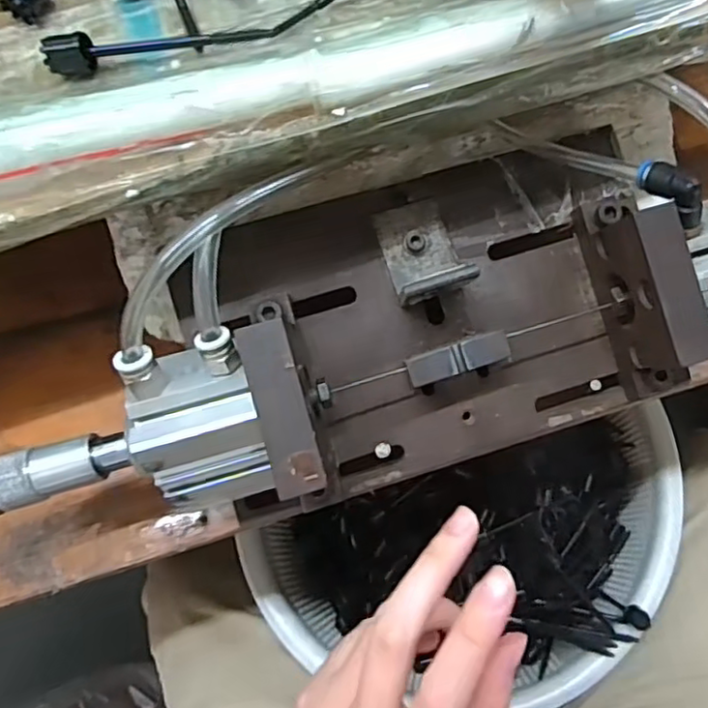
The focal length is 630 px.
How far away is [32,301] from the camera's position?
40.0 centimetres

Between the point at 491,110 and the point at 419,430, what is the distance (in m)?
0.160

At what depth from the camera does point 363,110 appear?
0.249m

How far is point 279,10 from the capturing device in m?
0.275

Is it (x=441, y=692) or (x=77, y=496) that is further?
(x=77, y=496)

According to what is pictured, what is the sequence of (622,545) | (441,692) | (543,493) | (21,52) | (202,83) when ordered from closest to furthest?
(441,692), (202,83), (21,52), (543,493), (622,545)

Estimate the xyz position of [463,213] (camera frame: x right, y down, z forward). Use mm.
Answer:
(60, -75, 326)

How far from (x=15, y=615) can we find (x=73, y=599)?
114 mm

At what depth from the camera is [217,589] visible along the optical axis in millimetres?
515

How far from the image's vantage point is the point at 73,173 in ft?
0.825

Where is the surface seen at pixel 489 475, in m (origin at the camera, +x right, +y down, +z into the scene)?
(0.104, 0.089, 0.463)

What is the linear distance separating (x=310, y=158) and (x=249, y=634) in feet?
1.220

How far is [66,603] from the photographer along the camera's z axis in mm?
1427

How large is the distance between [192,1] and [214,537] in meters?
0.255

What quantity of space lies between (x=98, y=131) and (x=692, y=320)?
0.810 feet

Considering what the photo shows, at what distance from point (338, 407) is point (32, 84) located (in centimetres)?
18.9

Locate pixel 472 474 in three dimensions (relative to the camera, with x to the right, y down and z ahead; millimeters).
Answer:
(92, 88, 466)

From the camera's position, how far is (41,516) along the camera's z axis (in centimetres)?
36.0

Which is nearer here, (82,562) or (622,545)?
(82,562)

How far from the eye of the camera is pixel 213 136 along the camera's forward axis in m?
0.248

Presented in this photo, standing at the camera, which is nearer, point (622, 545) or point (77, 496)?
point (77, 496)

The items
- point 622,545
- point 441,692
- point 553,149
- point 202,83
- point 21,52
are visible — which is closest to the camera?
point 441,692

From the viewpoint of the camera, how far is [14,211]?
255mm
